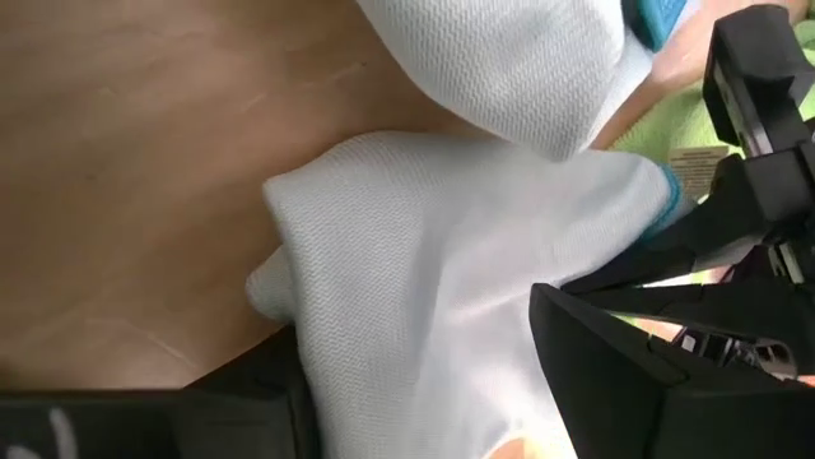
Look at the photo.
Q1. How far must you still advance to be level with the green towel located at 675,126? Tell me briefly.
A1. Something like 3.1 in.

Q2. How far must the arm move sideways so the gripper is aligned with the green towel located at 675,126? Answer in a sentence.
A2. It comes to 3.9 in right.

Q3. To aim at the green towel located at 675,126, must I shift up or down in what my camera sees? Tell me briefly.
A3. Looks like up.

